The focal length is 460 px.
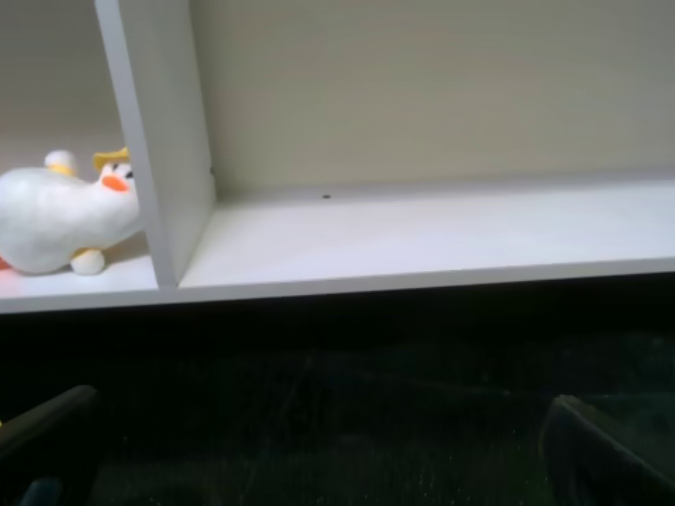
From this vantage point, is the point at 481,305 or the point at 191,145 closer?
the point at 191,145

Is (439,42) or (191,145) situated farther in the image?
(439,42)

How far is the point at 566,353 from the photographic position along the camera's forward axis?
14.77 inches

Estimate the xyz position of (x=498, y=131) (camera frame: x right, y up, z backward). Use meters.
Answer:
(0.164, 0.124, -0.474)

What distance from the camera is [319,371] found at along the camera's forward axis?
36.5cm

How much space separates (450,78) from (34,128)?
0.391 meters

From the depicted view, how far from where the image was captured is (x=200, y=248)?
1.182 feet

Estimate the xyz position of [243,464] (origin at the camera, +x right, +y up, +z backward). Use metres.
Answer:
(-0.060, -0.135, -0.289)

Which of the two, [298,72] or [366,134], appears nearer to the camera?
[298,72]

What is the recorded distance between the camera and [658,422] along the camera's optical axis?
31.0 centimetres

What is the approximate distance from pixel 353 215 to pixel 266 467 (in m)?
0.219

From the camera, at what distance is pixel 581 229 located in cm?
37.9

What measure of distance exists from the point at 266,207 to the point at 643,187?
37.0 centimetres

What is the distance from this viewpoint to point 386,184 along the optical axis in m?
0.482

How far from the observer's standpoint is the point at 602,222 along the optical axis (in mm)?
389

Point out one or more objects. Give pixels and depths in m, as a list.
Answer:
- white shelf (467, 231): 0.381 m
- white plush duck (54, 218): 0.310 m

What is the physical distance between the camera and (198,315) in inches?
17.39

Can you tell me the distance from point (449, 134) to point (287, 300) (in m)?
0.234
